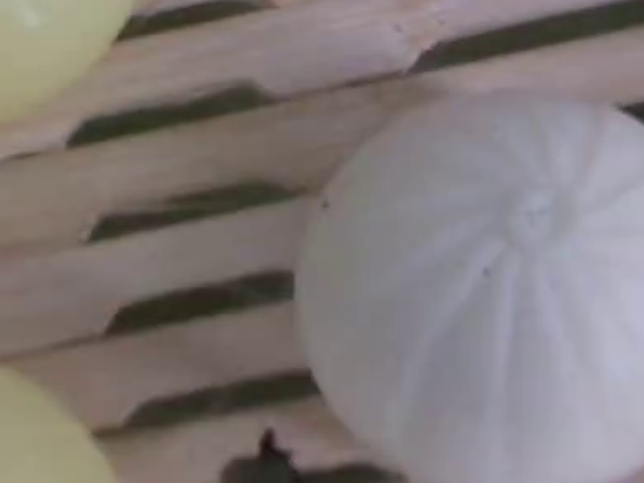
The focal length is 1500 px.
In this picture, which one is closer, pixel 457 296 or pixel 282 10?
pixel 457 296

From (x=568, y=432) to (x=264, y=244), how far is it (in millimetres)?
55

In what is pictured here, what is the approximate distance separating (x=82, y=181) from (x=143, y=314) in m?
0.021

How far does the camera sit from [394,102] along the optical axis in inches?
8.41

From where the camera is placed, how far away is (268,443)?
0.674 feet

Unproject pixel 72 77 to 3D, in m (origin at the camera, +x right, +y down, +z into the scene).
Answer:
(-0.033, -0.022, 0.195)

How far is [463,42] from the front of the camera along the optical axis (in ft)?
0.708

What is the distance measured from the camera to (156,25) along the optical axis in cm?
21.7

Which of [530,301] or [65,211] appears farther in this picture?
[65,211]

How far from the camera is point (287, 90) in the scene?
21.4 cm

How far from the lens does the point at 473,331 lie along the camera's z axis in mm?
172

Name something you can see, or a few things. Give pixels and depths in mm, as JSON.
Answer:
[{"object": "slats", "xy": [151, 163], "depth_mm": 212}, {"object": "white bun", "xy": [517, 296], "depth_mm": 170}]

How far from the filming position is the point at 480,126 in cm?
18.2

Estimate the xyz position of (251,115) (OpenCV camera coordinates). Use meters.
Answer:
(-0.010, -0.018, 0.213)

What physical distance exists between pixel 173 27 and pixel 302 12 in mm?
19

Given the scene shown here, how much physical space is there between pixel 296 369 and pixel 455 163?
1.79 inches

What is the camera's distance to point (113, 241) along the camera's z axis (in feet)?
0.690
